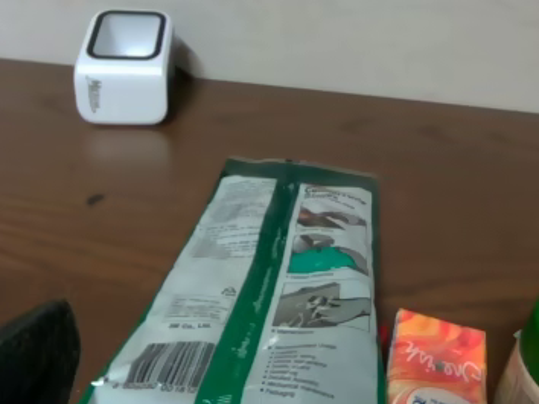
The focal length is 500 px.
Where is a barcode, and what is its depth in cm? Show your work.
Position in the image: (168, 368)
Edge pixels: (131, 366), (207, 366)
Apparent size = 207 - 131 = 76 px
Real size ≈ 3.7 cm
Distance from the camera = focal length × real size / apparent size = 500 × 3.7 / 76 = 24.3 cm
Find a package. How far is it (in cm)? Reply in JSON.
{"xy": [247, 360], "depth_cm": 23.6}
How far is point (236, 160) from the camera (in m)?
0.465
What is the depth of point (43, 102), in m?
0.535
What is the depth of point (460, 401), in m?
0.238
